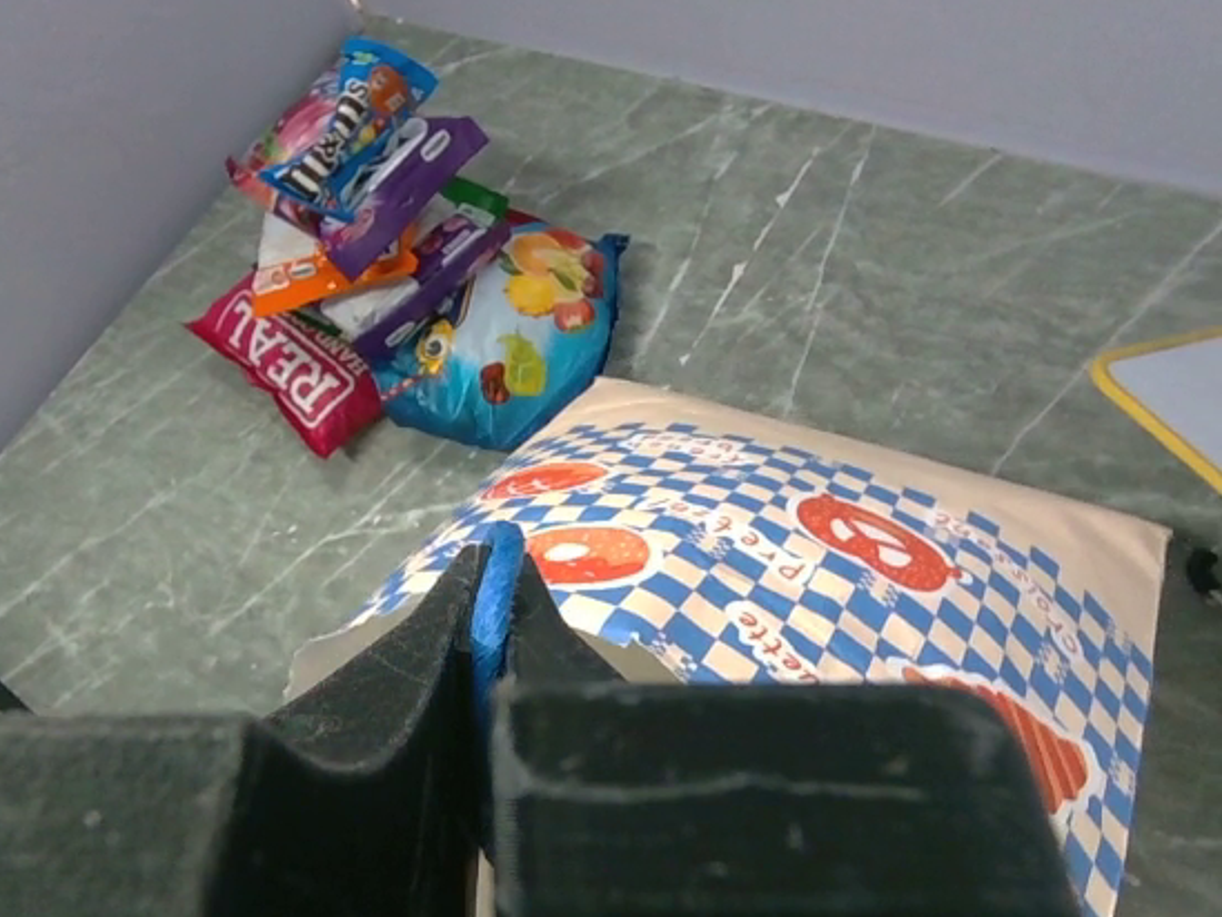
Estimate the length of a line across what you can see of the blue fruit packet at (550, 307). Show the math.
Physical span ≈ 20.9 cm
Endpoints: (426, 431), (624, 235)
Apparent span = √((624 - 426)² + (431 - 235)²) = 279 px
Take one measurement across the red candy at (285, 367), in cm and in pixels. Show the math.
Physical span ≈ 6.0 cm
Endpoints: (266, 388), (322, 331)
Apparent span = √((322 - 266)² + (388 - 331)²) = 80 px
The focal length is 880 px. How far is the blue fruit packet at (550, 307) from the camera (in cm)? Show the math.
Depth = focal length × physical span / apparent span = 880 × 20.9 / 279 = 65.9 cm
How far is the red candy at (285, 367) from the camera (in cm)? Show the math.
Depth = focal length × physical span / apparent span = 880 × 6.0 / 80 = 66.0 cm
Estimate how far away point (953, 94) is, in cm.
62.0
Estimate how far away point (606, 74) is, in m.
0.78
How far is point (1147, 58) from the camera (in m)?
0.53
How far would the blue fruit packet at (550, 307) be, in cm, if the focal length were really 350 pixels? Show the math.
Depth = focal length × physical span / apparent span = 350 × 20.9 / 279 = 26.2 cm
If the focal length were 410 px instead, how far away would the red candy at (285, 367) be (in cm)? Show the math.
Depth = focal length × physical span / apparent span = 410 × 6.0 / 80 = 30.8 cm
